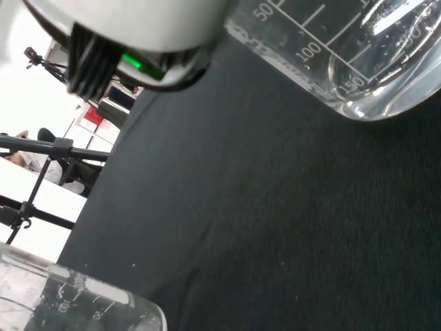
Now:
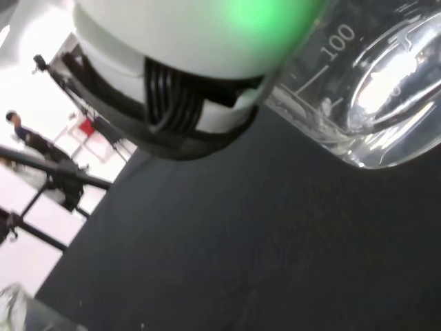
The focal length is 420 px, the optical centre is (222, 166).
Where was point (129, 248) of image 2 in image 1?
[123, 202]
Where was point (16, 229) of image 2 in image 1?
[29, 217]
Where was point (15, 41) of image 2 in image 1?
[5, 43]
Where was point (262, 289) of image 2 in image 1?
[230, 195]
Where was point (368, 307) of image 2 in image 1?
[322, 174]
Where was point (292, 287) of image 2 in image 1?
[255, 183]
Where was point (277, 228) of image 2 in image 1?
[242, 135]
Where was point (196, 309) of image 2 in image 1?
[176, 233]
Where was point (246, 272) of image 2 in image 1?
[216, 185]
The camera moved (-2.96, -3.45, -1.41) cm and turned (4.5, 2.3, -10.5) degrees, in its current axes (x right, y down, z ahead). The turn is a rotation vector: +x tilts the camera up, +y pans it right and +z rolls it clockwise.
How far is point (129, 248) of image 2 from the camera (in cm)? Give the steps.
Match in image 1: (123, 202)
Lens distortion: small
Without the rotation = (123, 202) rotated by (-4.5, -2.3, 10.5) degrees = (96, 215)
Parallax in x = 96 - 129 = -33 px
Pixels from centre = 96 - 222 = -126 px
Depth = (focal length * move right - pixels from centre * move ahead) / parallax = (420 * (-2.96) - (-126) * (-1.41)) / (-33) = (-1243.2 - 177.66) / (-33) = -1420.86 / (-33) = 43.1 cm
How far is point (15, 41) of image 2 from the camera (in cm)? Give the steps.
Match in image 1: (5, 43)
Lens distortion: small
Without the rotation = (5, 43) rotated by (-4.5, -2.3, 10.5) degrees = (12, 37)
Parallax in y = 37 - 41 = -4 px, too small to triangulate
Depth by eye: about 482.6 cm
